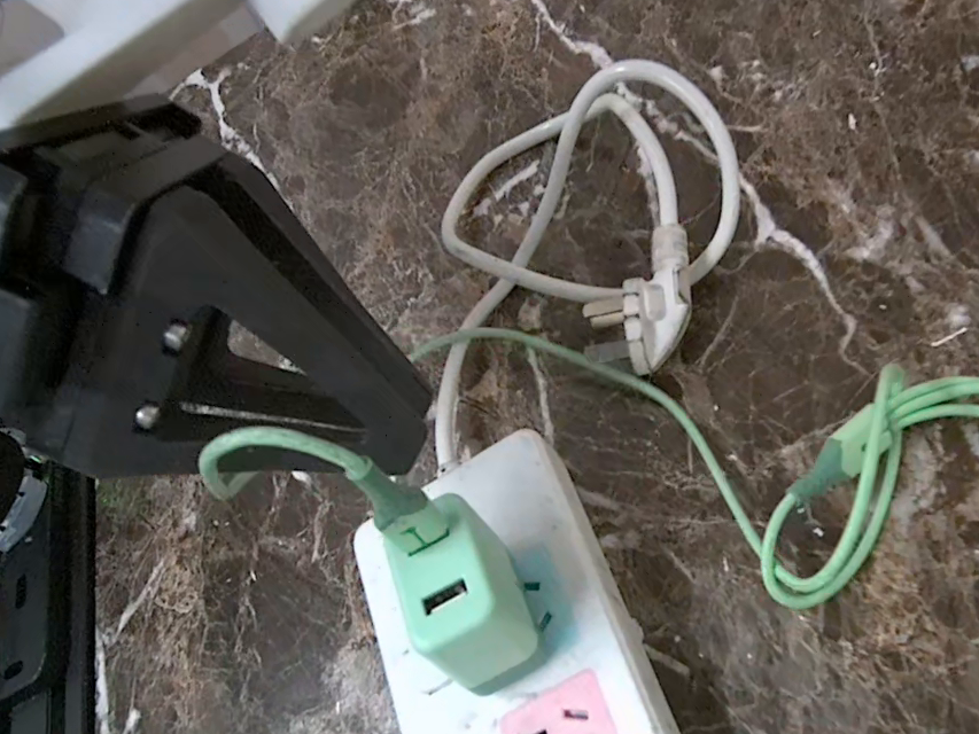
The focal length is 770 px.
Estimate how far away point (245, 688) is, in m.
0.307
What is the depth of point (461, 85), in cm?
40.2
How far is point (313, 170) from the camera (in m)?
0.416
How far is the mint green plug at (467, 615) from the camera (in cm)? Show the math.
True size ~ 5.1 cm
Edge pixels: (421, 507), (496, 683)
Size in pixels = sqrt((496 - 421)**2 + (683 - 507)**2) = 191 px
Distance from the camera = focal length * true size / size in pixels = 770 * 5.1 / 191 = 20.6 cm
